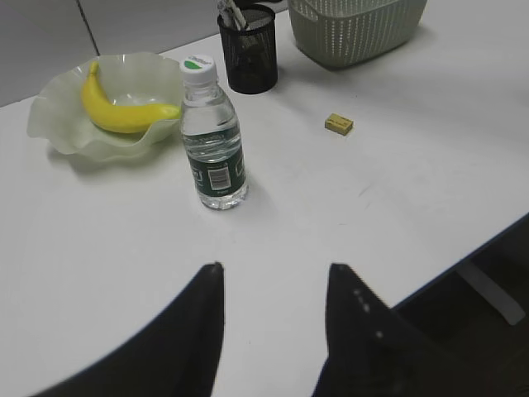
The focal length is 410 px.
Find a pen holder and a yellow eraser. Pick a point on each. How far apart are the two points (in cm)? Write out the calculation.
Pen holder: at (250, 58), depth ≈ 56.3 cm
Yellow eraser: at (336, 123), depth ≈ 52.6 cm
Gap across the image ≈ 14.7 cm
Depth gap = 56.3 − 52.6 = 3.7 cm
Distance = √(gap across the image² + depth gap²) = √(14.7² + 3.7²) = 15.2 cm
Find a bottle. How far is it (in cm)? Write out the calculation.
Position in the image: (210, 131)
Opposite edges: (182, 136), (239, 128)
Span in pixels = √((239 − 182)² + (136 − 128)²) = 58 px
Physical span ≈ 5.3 cm
Distance = focal length × physical span ÷ span in pixels = 410 × 5.3 ÷ 58 = 37.5 cm
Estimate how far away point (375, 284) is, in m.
0.380
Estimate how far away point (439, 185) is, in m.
0.457
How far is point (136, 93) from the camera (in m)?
0.607
